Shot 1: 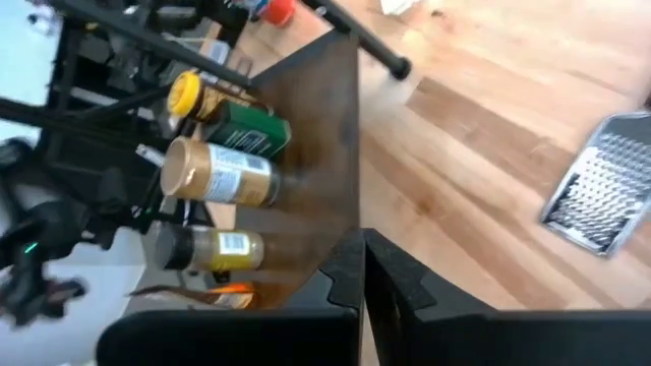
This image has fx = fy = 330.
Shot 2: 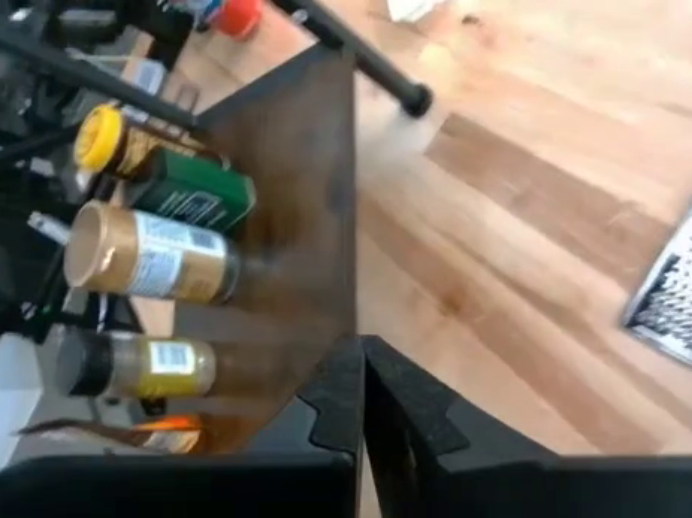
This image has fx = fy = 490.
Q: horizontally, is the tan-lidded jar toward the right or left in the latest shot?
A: left
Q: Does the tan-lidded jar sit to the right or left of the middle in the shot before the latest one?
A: left
